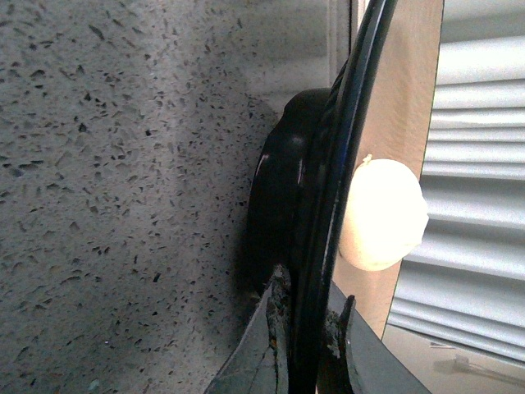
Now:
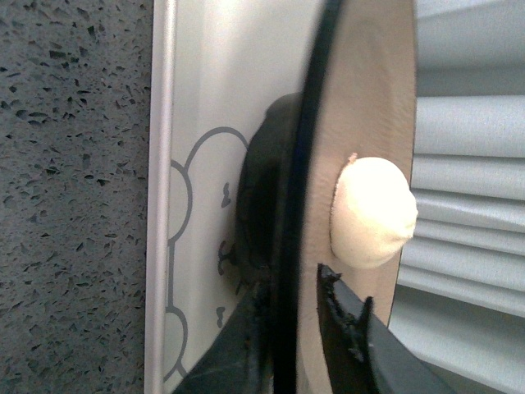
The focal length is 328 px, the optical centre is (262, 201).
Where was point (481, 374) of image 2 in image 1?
[459, 215]
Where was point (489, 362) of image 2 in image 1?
[463, 208]
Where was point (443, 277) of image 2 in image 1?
[435, 163]
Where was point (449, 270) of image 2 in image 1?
[439, 158]
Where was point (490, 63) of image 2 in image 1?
[459, 21]
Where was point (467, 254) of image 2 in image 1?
[449, 146]
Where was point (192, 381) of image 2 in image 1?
on the gripper
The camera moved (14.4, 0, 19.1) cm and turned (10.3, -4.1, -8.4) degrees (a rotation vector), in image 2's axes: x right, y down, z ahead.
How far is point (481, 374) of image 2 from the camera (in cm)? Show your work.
In image 1: (459, 215)
Lens distortion: small
Without the rotation = (459, 215) rotated by (-10.3, 4.1, 8.4) degrees = (491, 310)
Disparity in y = 310 − 374 = -64 px
Pixels from centre = 310 − 201 = 109 px
Depth = (focal length × move down − pixels from centre × move ahead) ÷ disparity = (328 × 0 − 109 × 19.1) ÷ (-64) = (0 − 2081.9) ÷ (-64) = -2081.9 ÷ (-64) = 32.5 cm
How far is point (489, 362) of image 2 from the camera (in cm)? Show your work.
In image 1: (463, 208)
Lens distortion: small
Without the rotation = (463, 208) rotated by (-10.3, 4.1, 8.4) degrees = (495, 303)
Disparity in y = 303 − 362 = -59 px
Pixels from centre = 303 − 201 = 102 px
Depth = (focal length × move down − pixels from centre × move ahead) ÷ disparity = (328 × 0 − 102 × 19.1) ÷ (-59) = (0 − 1948.2) ÷ (-59) = -1948.2 ÷ (-59) = 33.0 cm
